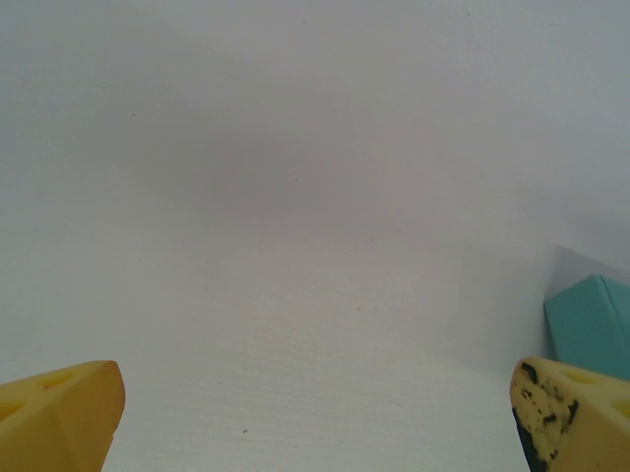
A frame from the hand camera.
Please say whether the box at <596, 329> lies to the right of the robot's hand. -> Yep
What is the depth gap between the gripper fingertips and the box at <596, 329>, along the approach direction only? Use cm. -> Looks like 11.0 centimeters.
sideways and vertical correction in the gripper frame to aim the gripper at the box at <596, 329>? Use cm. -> It's 16.3 centimeters right and 7.6 centimeters down.
